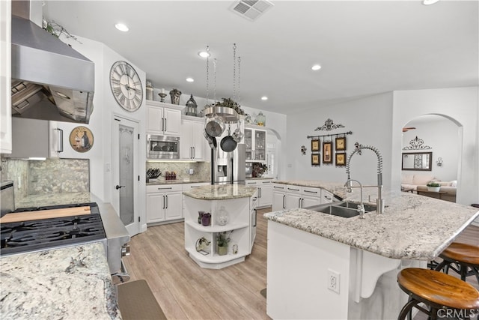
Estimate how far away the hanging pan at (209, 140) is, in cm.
391.8
